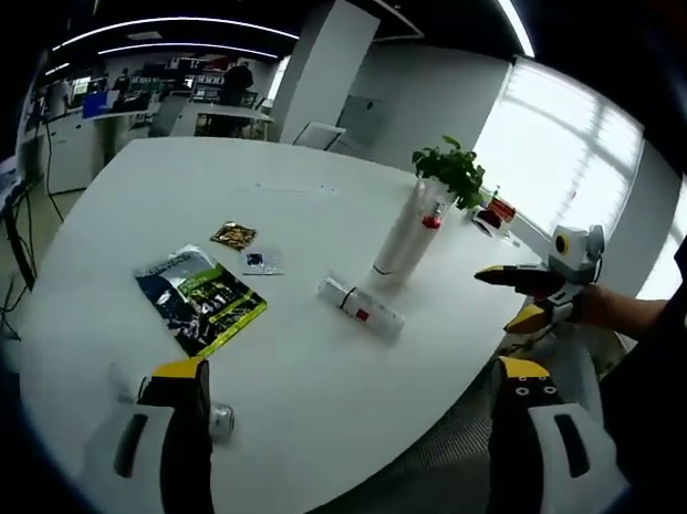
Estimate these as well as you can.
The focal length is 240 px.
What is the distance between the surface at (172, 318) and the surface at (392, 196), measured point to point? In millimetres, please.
Around 823 mm.
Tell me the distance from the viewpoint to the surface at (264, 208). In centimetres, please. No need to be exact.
Roughly 46 cm.
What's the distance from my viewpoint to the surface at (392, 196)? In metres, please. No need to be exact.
The surface at (392, 196) sits about 0.87 m away.
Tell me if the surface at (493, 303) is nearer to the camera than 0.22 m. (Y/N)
N
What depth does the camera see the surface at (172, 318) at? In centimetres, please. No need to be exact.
It's about 20 cm away.
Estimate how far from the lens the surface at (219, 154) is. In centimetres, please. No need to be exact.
About 66 cm from the camera.
